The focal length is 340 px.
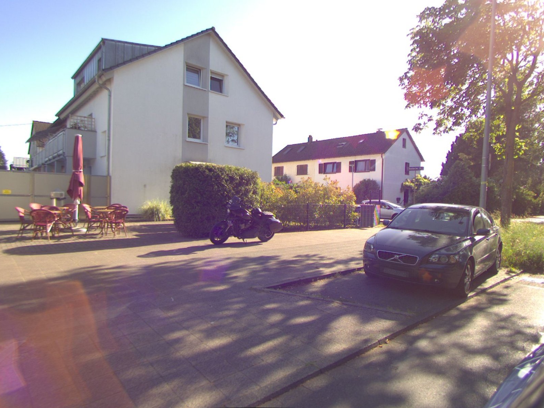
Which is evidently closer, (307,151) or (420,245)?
(420,245)

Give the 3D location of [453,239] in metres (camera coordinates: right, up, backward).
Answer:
(2.95, -0.56, -5.68)

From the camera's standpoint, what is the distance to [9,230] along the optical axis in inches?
391

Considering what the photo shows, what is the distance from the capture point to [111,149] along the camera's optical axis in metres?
15.0

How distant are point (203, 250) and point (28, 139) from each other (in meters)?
25.6

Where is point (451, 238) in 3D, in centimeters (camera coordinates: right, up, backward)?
(293, -55, -572)

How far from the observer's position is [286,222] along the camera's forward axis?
43.4 feet

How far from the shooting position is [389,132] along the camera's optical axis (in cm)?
3817

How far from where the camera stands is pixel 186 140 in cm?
1747

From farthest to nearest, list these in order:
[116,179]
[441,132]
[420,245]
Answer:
[116,179] > [441,132] > [420,245]

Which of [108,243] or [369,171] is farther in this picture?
[369,171]

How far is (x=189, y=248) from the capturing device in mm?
8285

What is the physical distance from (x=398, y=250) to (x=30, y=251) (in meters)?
7.48

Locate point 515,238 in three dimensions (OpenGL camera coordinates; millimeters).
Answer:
(6964, -954, -10043)

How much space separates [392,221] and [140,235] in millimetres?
7017

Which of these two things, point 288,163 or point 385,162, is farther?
point 288,163

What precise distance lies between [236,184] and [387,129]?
3284cm

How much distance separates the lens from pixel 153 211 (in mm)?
15170

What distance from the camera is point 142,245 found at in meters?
8.43

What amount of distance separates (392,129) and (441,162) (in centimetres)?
4194

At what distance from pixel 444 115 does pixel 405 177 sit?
26136 millimetres

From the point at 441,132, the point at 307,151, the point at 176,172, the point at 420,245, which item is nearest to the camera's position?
the point at 420,245

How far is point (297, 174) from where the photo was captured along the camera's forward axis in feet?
144
